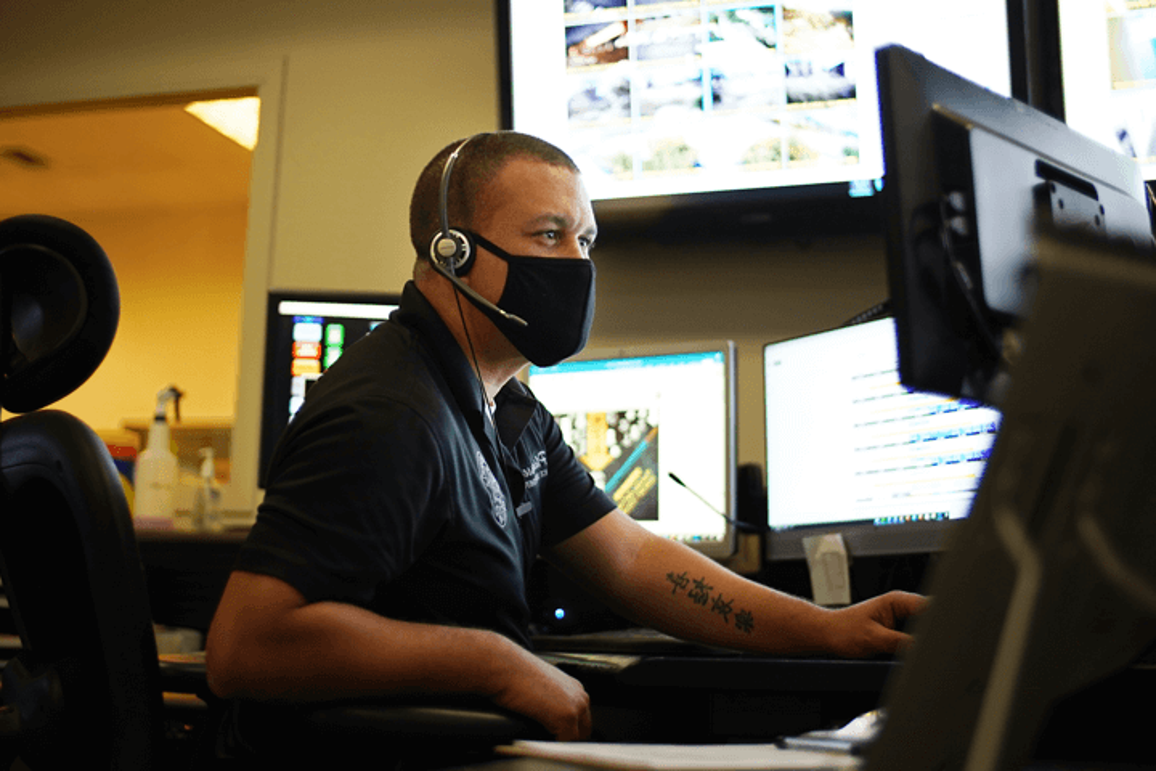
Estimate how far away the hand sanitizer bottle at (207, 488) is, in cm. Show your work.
Edges: (210, 447), (205, 531)
True size ≈ 19.1 cm
Apparent size = √((210 - 205)² + (531 - 447)²) = 84 px
Focal length ≈ 950 px
Depth = focal length · true size / apparent size = 950 · 19.1 / 84 = 216.0 cm
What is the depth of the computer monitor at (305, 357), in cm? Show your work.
Edges: (398, 295), (258, 485)
True size ≈ 46.3 cm
Apparent size = √((398 - 258)² + (485 - 295)²) = 236 px
Depth = focal length · true size / apparent size = 950 · 46.3 / 236 = 186.4 cm
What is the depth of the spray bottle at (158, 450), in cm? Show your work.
Edges: (160, 390), (156, 526)
True size ≈ 31.2 cm
Apparent size = √((160 - 156)² + (526 - 390)²) = 136 px
Depth = focal length · true size / apparent size = 950 · 31.2 / 136 = 217.9 cm
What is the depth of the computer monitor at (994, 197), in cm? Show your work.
Edges: (985, 88), (985, 404)
True size ≈ 29.3 cm
Apparent size = 404 - 88 = 316 px
Depth = focal length · true size / apparent size = 950 · 29.3 / 316 = 88.1 cm
